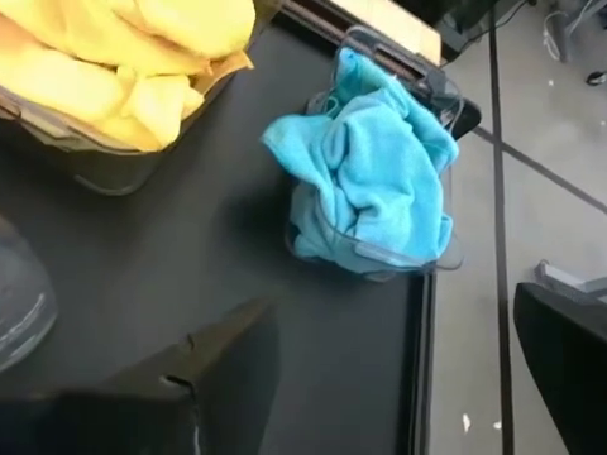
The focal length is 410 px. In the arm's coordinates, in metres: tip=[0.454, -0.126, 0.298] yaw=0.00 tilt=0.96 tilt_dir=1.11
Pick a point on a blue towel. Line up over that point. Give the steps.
Blue towel: at (367, 152)
Spot straight below the gripper: (179, 389)
Offset right in the image ≈ 0.099 m
Offset up in the image ≈ 0.195 m
Image right, in the arm's axes = (cos(yaw), sin(yaw)) = (cos(0.00), sin(0.00)) = (1.000, 0.000)
Image up, in the arm's axes = (-sin(yaw), cos(yaw)) = (0.000, 1.000)
Move = offset right * image right + offset up * image up = 0.099 * (1.000, 0.000) + 0.195 * (0.000, 1.000) = (0.099, 0.195) m
New position = tip + move = (0.454, -0.126) + (0.099, 0.195) = (0.553, 0.069) m
Distance to move = sqrt(0.099^2 + 0.195^2) = 0.219 m
Lined up already (within 0.02 m)? 0.219 >= 0.02, so no
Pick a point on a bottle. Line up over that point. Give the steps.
Bottle: at (4, 295)
Spot straight below the gripper: (179, 389)
Offset right in the image ≈ -0.107 m
Offset up in the image ≈ 0.023 m
Image right, in the arm's axes = (cos(yaw), sin(yaw)) = (cos(0.00), sin(0.00)) = (1.000, 0.000)
Image up, in the arm's axes = (-sin(yaw), cos(yaw)) = (0.000, 1.000)
Move = offset right * image right + offset up * image up = -0.107 * (1.000, 0.000) + 0.023 * (0.000, 1.000) = (-0.107, 0.023) m
New position = tip + move = (0.454, -0.126) + (-0.107, 0.023) = (0.347, -0.103) m
Distance to move = sqrt((-0.107)^2 + 0.023^2) = 0.109 m
Lined up already (within 0.02 m)? 0.109 >= 0.02, so no
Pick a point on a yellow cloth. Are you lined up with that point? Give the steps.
Yellow cloth: at (130, 101)
Spot straight below the gripper: (179, 389)
Offset right in the image ≈ -0.086 m
Offset up in the image ≈ 0.165 m
Image right, in the arm's axes = (cos(yaw), sin(yaw)) = (cos(0.00), sin(0.00)) = (1.000, 0.000)
Image up, in the arm's axes = (-sin(yaw), cos(yaw)) = (0.000, 1.000)
Move = offset right * image right + offset up * image up = -0.086 * (1.000, 0.000) + 0.165 * (0.000, 1.000) = (-0.086, 0.165) m
New position = tip + move = (0.454, -0.126) + (-0.086, 0.165) = (0.368, 0.039) m
Distance to move = sqrt((-0.086)^2 + 0.165^2) = 0.186 m
Lined up (within 0.02 m)? 0.186 >= 0.02, so no
